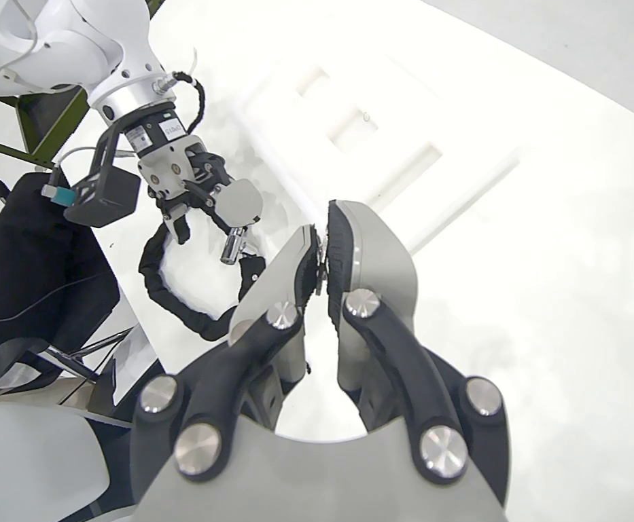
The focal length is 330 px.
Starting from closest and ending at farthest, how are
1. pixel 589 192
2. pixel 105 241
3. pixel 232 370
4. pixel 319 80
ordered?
pixel 232 370
pixel 589 192
pixel 319 80
pixel 105 241

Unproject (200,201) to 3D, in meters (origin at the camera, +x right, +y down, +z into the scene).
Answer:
(-0.131, -0.066, 0.361)

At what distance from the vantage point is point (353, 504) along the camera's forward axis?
0.184 feet

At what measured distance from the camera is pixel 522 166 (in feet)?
0.986

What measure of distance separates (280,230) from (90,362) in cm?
82.3

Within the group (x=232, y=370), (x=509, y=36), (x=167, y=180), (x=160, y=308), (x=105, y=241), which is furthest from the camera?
(x=509, y=36)

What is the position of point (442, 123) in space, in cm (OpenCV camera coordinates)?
(12.9, -14.3, 31.4)

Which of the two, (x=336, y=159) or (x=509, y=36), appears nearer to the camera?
(x=336, y=159)

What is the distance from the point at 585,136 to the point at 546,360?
219 millimetres

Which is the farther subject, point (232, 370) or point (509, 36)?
point (509, 36)

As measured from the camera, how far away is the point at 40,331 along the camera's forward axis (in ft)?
2.397

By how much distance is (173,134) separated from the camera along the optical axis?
32.5 cm

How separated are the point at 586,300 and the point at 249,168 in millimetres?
421

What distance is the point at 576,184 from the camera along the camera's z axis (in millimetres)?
280

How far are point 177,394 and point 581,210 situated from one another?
354 mm

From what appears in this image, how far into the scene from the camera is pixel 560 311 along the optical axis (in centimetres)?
28.6

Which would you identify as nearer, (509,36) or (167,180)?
(167,180)

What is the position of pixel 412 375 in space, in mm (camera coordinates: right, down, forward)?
(21, 25, 73)

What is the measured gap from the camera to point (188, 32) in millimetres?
525

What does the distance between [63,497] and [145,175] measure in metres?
0.449

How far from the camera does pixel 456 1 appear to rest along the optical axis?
93.9cm

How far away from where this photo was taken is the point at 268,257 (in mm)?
430

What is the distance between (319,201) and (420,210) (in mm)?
112
